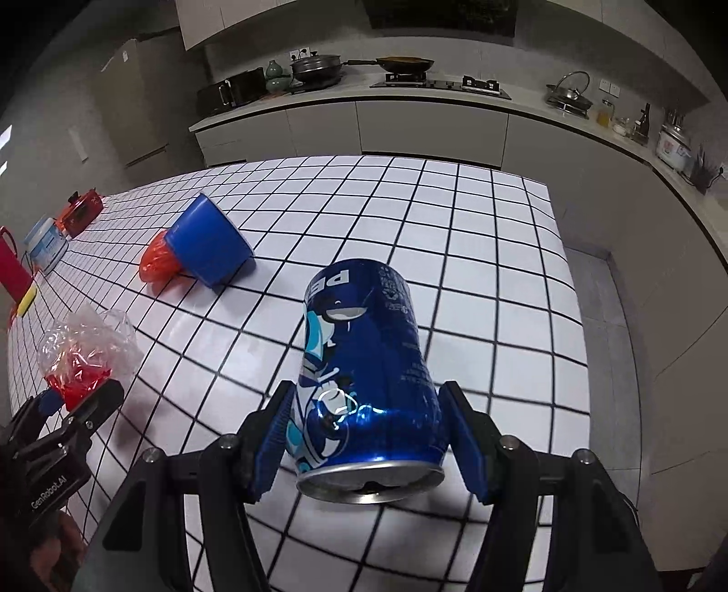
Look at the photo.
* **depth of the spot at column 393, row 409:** 3.3 in
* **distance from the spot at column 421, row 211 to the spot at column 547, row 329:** 6.6 in
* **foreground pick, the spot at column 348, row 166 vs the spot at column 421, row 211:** the spot at column 421, row 211
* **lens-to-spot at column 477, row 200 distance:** 11.0 in
